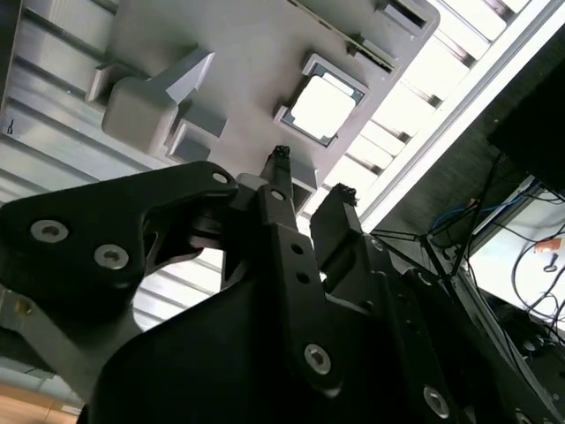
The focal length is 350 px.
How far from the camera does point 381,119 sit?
0.316 metres

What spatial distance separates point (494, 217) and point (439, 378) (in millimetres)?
1256

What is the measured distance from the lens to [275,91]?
295 millimetres

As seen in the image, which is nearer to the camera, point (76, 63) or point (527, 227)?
point (76, 63)

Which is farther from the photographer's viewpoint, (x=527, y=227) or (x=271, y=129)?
(x=527, y=227)

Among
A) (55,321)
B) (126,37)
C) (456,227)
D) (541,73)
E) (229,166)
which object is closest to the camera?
(55,321)

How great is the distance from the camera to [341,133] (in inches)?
12.39

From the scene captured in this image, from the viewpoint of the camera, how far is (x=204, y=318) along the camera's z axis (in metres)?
0.069

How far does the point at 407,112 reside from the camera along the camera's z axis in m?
0.312

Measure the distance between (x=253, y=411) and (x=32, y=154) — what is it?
0.376 m

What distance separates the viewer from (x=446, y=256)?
57.19 inches

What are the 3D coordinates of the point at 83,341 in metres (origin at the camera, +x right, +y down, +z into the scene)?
(-0.034, 0.023, 0.060)

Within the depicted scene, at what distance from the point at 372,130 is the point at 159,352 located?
0.977 feet

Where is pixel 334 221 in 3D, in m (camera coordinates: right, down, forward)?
(0.021, 0.004, 0.140)

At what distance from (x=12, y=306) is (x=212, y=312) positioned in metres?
0.037

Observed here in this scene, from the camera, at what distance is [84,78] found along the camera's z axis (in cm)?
29.8

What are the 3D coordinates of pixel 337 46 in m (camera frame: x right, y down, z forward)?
(0.045, -0.130, 0.276)

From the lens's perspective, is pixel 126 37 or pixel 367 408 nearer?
pixel 367 408

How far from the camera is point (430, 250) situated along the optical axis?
1.239 metres

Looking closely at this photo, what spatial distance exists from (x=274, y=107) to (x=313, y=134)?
4.1 cm

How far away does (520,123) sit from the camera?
3.602ft

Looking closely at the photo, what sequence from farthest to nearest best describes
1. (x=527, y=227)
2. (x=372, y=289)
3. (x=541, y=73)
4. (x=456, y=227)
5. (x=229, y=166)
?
(x=456, y=227), (x=527, y=227), (x=541, y=73), (x=229, y=166), (x=372, y=289)

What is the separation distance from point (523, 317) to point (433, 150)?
1.685m
